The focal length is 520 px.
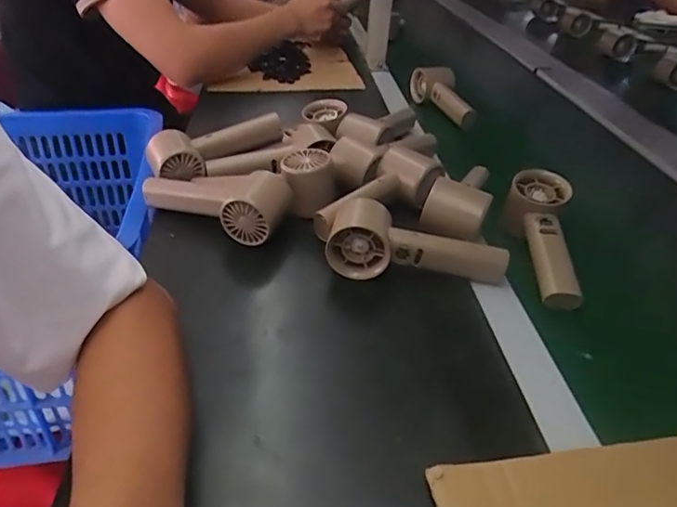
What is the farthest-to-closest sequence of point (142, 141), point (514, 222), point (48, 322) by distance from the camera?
point (142, 141), point (514, 222), point (48, 322)

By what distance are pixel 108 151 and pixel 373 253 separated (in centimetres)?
53.1

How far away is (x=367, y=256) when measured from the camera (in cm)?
47.1

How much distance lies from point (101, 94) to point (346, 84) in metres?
0.419

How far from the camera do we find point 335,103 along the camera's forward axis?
2.181ft

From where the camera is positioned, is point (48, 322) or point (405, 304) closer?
point (48, 322)

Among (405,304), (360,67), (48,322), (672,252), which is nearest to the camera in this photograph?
(48,322)

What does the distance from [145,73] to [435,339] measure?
693mm

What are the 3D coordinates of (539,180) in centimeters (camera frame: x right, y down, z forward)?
(20.9, -7.6, 55.1)

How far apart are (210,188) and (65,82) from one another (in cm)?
51.2

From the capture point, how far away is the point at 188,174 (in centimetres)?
56.3

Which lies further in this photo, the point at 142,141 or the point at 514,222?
the point at 142,141

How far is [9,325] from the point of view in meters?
0.252

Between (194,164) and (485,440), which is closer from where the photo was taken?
(485,440)

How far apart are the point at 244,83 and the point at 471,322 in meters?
0.648

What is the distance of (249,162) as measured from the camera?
58.8 cm

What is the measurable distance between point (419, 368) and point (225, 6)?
3.568ft

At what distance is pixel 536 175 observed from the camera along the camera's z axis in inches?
21.72

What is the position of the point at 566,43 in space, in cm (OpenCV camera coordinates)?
(59.9, -55.4, 139.7)

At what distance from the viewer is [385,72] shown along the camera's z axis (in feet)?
3.163

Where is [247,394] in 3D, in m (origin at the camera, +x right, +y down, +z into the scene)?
(-0.064, 0.099, 0.364)

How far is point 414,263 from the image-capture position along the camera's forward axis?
1.564 ft

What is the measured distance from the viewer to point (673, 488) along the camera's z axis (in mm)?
310
